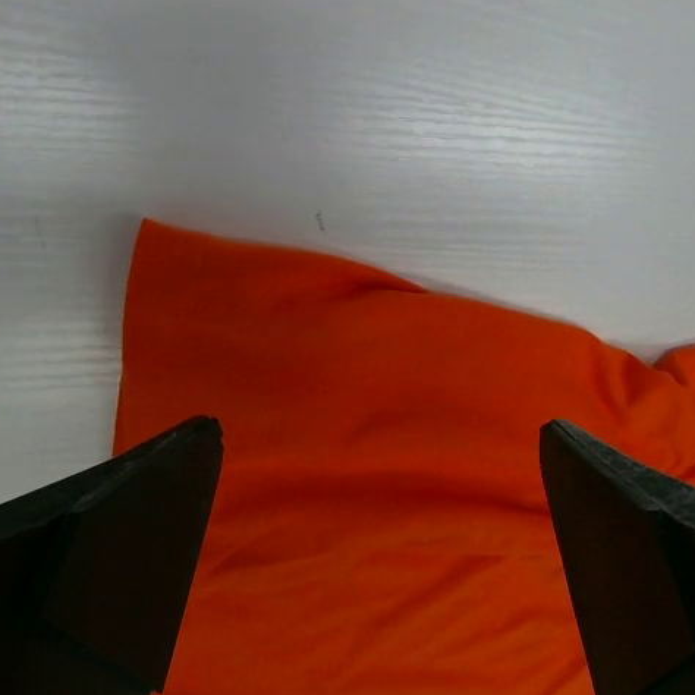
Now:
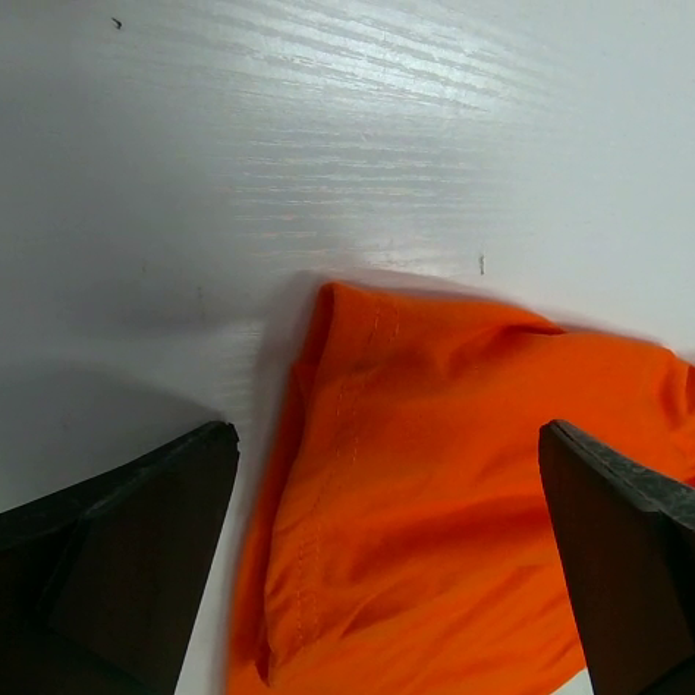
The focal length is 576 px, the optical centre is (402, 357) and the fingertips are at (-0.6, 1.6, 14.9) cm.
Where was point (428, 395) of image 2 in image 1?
[273, 343]
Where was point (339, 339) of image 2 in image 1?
[154, 277]
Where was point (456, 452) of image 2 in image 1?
[322, 409]
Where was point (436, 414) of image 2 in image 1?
[287, 364]
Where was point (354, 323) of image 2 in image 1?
[169, 261]
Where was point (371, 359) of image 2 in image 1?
[195, 302]
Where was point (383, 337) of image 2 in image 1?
[205, 279]
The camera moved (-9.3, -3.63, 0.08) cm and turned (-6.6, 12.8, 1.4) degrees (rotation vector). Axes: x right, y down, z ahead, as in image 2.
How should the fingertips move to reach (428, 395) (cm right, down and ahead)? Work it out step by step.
Same point in image 1: (273, 343)
Lens distortion: small
Corrected for the turn = (273, 343) rotated by (6.6, -12.8, -1.4) degrees = (125, 277)
Disparity in x = 125 - 428 = -303 px
Pixels from centre = 125 - 402 = -277 px
Depth = (focal length * move right - pixels from centre * move ahead) / disparity = (576 * (-9.3) - (-277) * 0.08) / (-303) = (-5356.8 - (-22.16)) / (-303) = -5334.64 / (-303) = 17.6 cm
Right of the camera = (x - centre x) * depth / focal length = (428 - 402) * 17.6 / 576 = 0.8 cm
Down from the camera = (y - centre y) * depth / focal length = (395 - 357) * 17.6 / 576 = 1.2 cm
Offset = (right, down, depth) - fingertips = (0.8, 1.2, 17.6) - (-0.6, 1.6, 14.9) = (1.4, -0.4, 2.7) cm
Between the fingers? no
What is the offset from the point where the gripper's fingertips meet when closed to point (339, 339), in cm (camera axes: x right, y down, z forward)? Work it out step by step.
Same point in image 1: (154, 277)
Lens distortion: small
Corrected for the turn = (154, 277) rotated by (6.6, -12.8, -1.4) degrees = (-30, 200)
Disparity in x = -30 - 339 = -369 px
Pixels from centre = -30 - 402 = -432 px
Depth = (focal length * move right - pixels from centre * move ahead) / disparity = (576 * (-9.3) - (-432) * 0.08) / (-369) = (-5356.8 - (-34.56)) / (-369) = -5322.24 / (-369) = 14.4 cm
Right of the camera = (x - centre x) * depth / focal length = (339 - 402) * 14.4 / 576 = -1.6 cm
Down from the camera = (y - centre y) * depth / focal length = (339 - 357) * 14.4 / 576 = -0.4 cm
Offset = (right, down, depth) - fingertips = (-1.6, -0.4, 14.4) - (-0.6, 1.6, 14.9) = (-1.0, -2.0, -0.5) cm
Between the fingers? maybe
